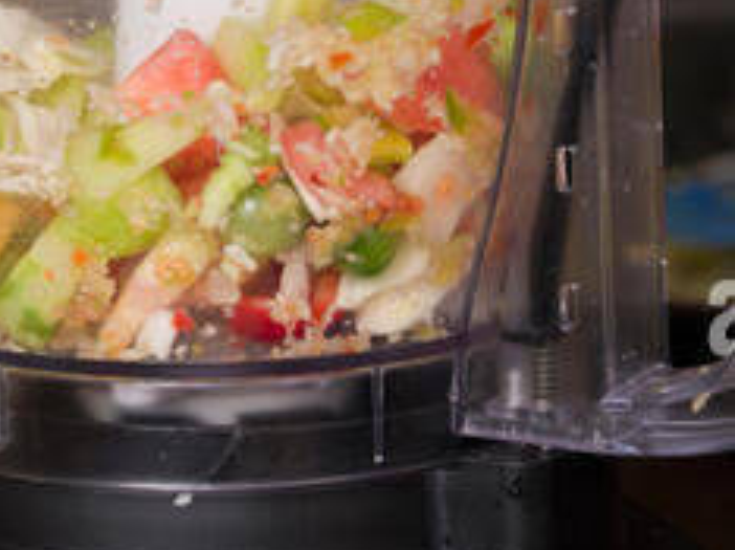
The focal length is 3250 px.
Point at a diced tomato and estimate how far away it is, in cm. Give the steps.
Pixel: (453, 77)
Endpoints: (397, 127), (488, 55)
Span in pixels = √((488 - 397)² + (127 - 55)²) = 116 px
Physical span ≈ 2.6 cm
Depth = focal length × physical span / span in pixels = 3250 × 2.6 / 116 = 72.8 cm
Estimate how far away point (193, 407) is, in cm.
71.5
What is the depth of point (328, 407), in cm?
71.9
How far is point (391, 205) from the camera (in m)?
0.72
